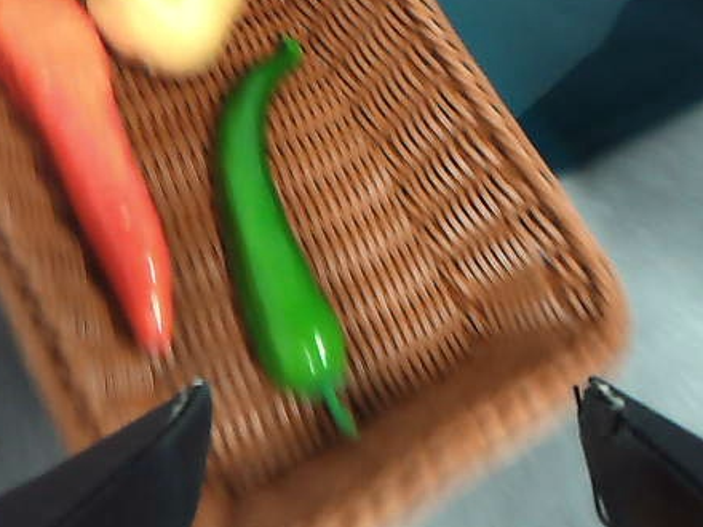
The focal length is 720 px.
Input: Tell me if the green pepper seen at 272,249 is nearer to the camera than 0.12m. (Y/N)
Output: N.
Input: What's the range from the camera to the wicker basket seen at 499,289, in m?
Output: 0.301m.
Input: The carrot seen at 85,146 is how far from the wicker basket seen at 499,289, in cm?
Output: 17.0cm.
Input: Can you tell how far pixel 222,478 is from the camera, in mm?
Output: 266mm.
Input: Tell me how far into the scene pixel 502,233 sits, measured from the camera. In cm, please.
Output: 29.7cm.
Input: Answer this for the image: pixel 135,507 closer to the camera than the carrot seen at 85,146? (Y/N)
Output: Y.
